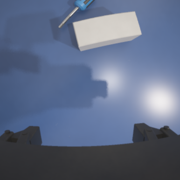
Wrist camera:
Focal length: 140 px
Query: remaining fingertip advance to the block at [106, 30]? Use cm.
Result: about 9.1 centimetres
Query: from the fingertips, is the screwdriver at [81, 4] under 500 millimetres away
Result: yes
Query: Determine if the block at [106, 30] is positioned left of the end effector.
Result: no
